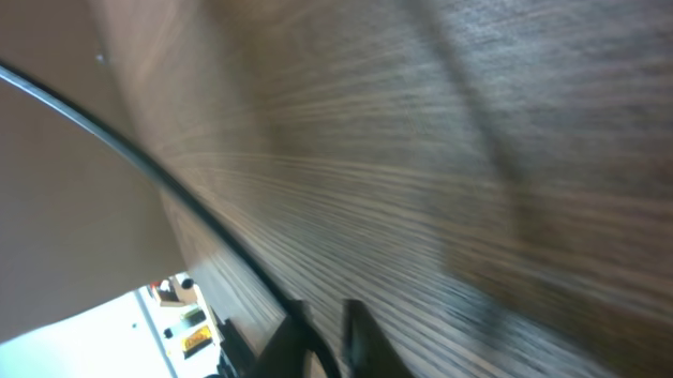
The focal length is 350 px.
1. Looking at this photo, what's the depth of the point at (422,67)? Tell me briefly.
About 7.6 centimeters.
2. Need to know if the point at (92,214) is further from the camera than the point at (164,292). True or false?
false
3. In terms of distance from the camera, does the point at (361,84) exceed the point at (594,360)? True or false?
true
4. How far into the scene is the point at (468,72), counting from the camera? Tell me briefly.
It's 6.8 centimeters away.
5. For the log: distance between the point at (528,303) and the point at (594,360)? Tell me briefly.
Best guess: 1.4 centimeters.
6. Let me check the distance from the point at (164,292) to the point at (468,72). Tell me briefly.
It comes to 223.1 centimeters.
7. distance camera the point at (528,303)
Tell me briefly.
Maybe 7.4 centimeters.
